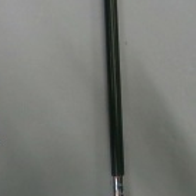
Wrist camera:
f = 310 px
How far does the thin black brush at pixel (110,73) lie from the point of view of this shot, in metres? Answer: 0.139 metres
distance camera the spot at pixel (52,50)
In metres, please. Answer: 0.140 metres
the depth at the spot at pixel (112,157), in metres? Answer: 0.139 metres
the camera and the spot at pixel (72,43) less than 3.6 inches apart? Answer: No
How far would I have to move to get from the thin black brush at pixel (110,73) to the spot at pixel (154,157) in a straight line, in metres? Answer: 0.042 metres
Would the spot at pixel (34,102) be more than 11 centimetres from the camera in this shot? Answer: Yes
